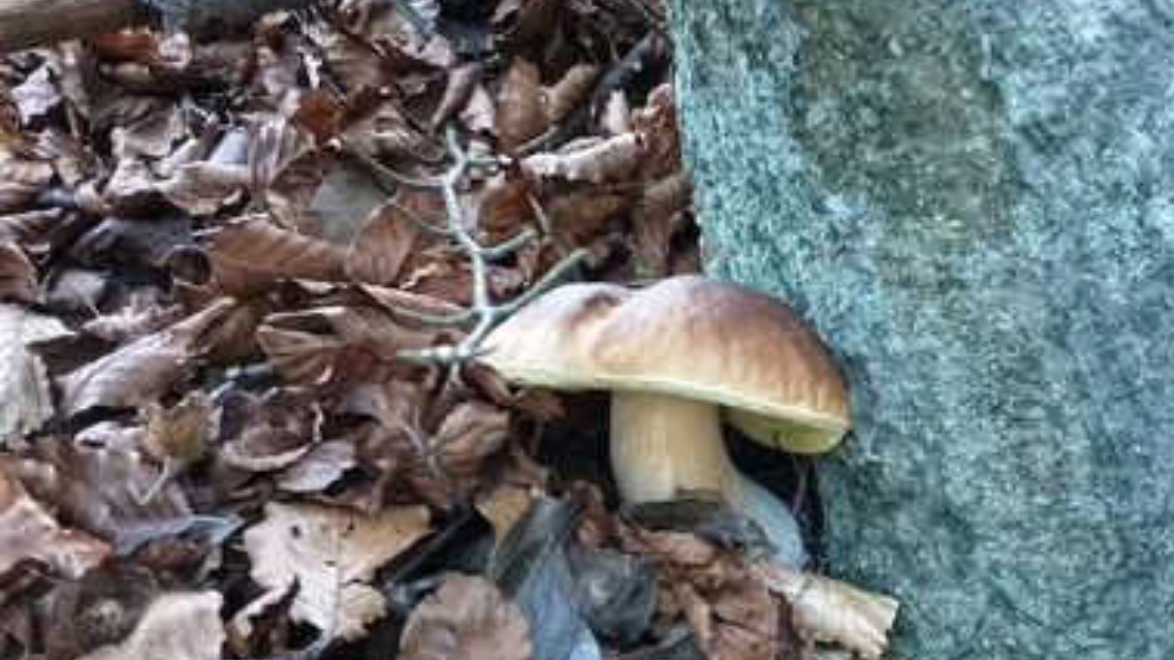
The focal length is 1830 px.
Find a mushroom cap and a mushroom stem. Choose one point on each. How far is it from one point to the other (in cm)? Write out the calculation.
Mushroom cap: at (683, 354), depth ≈ 56.1 cm
Mushroom stem: at (689, 463), depth ≈ 62.8 cm
Difference in the image plane ≈ 3.7 cm
Depth difference = 62.8 - 56.1 = 6.7 cm
Total distance = sqrt(difference in the image plane^2 + depth difference^2) = sqrt(3.7^2 + 6.7^2) = 7.7 cm
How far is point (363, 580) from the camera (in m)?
0.61
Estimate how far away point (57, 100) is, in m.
0.83
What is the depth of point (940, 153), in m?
0.56
